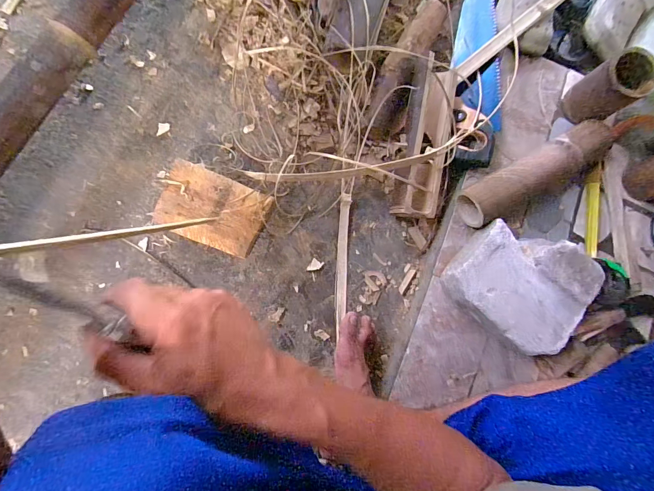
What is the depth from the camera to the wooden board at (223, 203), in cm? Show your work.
Edge pixels: (163, 183), (264, 226)
Real size parallel to the image plane ~ 18.4 cm
Size in the image = sqrt((264 - 163)**2 + (226 - 183)**2) = 110 px
Focal length ~ 330 px
Distance from the camera = focal length * real size / size in the image = 330 * 18.4 / 110 = 55.2 cm
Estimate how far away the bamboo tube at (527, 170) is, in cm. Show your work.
Edge pixels: (459, 217), (612, 131)
Real size parallel to the image plane ~ 31.8 cm
Size in the image = sqrt((612 - 459)**2 + (217 - 131)**2) = 176 px
Distance from the camera = focal length * real size / size in the image = 330 * 31.8 / 176 = 59.6 cm
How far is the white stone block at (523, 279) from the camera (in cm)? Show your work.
Edge pixels: (471, 236), (581, 320)
Real size parallel to the image plane ~ 23.5 cm
Size in the image = sqrt((581 - 471)**2 + (320 - 236)**2) = 138 px
Distance from the camera = focal length * real size / size in the image = 330 * 23.5 / 138 = 56.2 cm
